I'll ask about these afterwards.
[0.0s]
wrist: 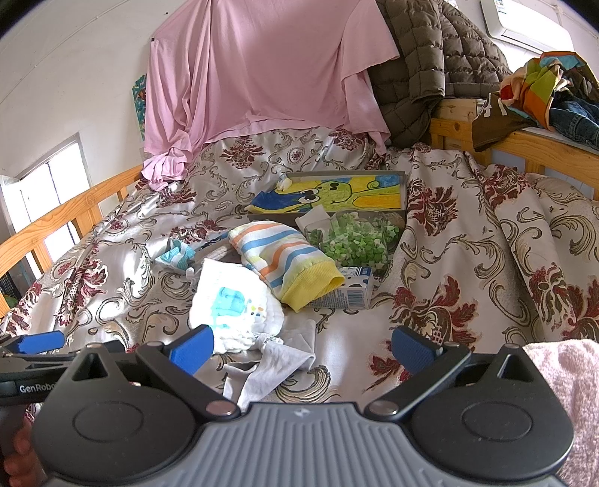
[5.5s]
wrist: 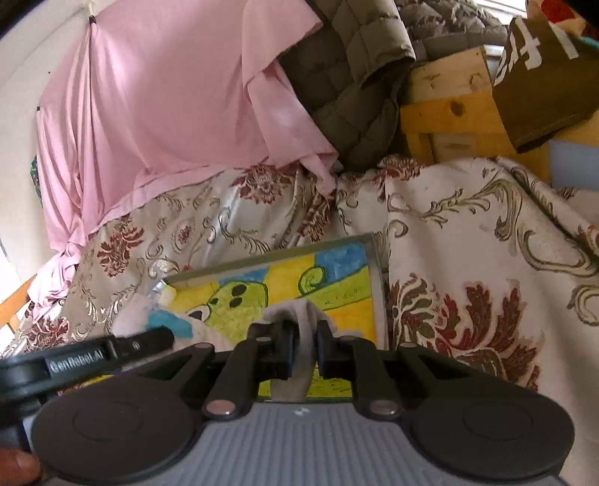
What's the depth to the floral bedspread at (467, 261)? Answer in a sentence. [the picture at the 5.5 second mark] From the lens, the floral bedspread at (467, 261) is about 20.3 cm away.
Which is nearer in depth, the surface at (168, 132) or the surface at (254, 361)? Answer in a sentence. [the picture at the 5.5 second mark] Of the two, the surface at (168, 132) and the surface at (254, 361), the one nearest the camera is the surface at (254, 361).
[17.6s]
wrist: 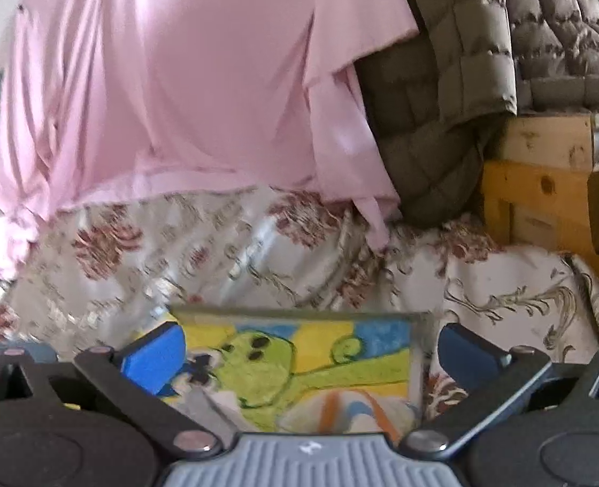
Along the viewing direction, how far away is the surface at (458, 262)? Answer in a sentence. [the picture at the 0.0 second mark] The surface at (458, 262) has a depth from the camera of 32.8 cm.
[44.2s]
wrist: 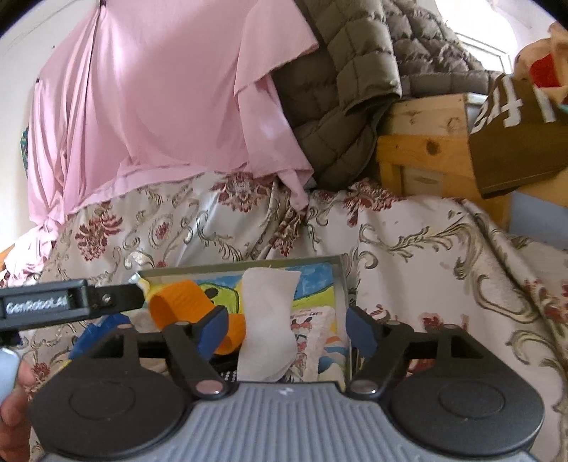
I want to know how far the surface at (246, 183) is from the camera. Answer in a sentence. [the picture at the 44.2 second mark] Seen from the camera, the surface at (246, 183) lies at a depth of 55.8 cm.
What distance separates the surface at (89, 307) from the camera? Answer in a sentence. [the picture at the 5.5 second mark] The estimated depth of the surface at (89, 307) from the camera is 43.3 cm.
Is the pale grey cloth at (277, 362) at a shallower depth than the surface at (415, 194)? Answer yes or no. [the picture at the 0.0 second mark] Yes.
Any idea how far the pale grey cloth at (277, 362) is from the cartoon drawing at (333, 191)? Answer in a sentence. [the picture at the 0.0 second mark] The real-world distance between the pale grey cloth at (277, 362) and the cartoon drawing at (333, 191) is approximately 54.9 cm.
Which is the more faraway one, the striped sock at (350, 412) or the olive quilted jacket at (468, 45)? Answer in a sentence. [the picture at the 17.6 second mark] Between the striped sock at (350, 412) and the olive quilted jacket at (468, 45), the object deeper in the scene is the olive quilted jacket.
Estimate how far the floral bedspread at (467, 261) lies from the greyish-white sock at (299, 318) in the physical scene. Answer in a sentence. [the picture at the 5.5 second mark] The segment joining the greyish-white sock at (299, 318) and the floral bedspread at (467, 261) has a length of 16.2 cm.
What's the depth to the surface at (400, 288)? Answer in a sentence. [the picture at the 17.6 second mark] The estimated depth of the surface at (400, 288) from the camera is 54.5 cm.
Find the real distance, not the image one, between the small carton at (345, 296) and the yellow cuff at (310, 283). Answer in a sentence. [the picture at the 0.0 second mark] A string stretched from the small carton at (345, 296) to the yellow cuff at (310, 283) would measure 4.9 cm.
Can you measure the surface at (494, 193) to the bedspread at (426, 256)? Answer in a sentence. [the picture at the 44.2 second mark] Going straight from the surface at (494, 193) to the bedspread at (426, 256) covers 12.8 cm.
